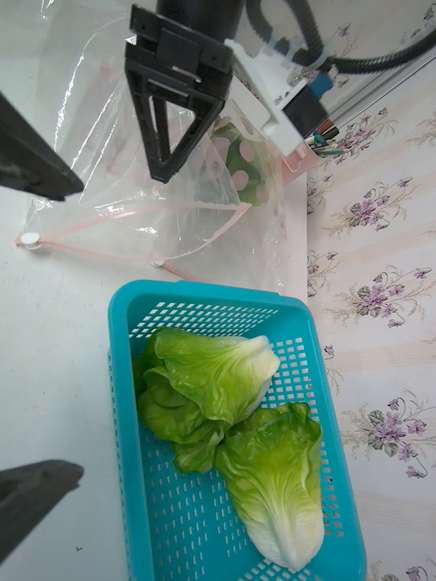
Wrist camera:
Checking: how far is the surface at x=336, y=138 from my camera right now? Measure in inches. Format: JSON {"estimate_in": 31.1}
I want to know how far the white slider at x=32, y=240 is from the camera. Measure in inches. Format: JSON {"estimate_in": 12.2}
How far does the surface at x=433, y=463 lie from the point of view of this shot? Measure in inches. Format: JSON {"estimate_in": 14.9}
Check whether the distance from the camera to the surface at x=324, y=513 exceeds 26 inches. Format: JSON {"estimate": false}
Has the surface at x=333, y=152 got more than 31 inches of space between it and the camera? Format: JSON {"estimate": false}
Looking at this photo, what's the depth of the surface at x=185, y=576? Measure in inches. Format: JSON {"estimate_in": 10.7}
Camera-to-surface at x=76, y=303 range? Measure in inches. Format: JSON {"estimate_in": 12.4}
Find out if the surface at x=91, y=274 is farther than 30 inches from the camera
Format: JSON {"estimate": false}
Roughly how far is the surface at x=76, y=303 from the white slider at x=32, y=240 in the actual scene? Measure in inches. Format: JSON {"estimate_in": 2.9}
